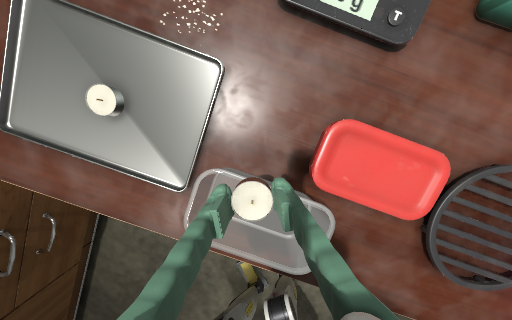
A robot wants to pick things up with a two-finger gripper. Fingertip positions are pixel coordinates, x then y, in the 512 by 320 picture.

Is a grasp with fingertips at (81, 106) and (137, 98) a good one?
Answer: Yes

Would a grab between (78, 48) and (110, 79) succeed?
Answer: No

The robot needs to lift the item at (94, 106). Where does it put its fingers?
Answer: [[107, 125], [110, 77]]

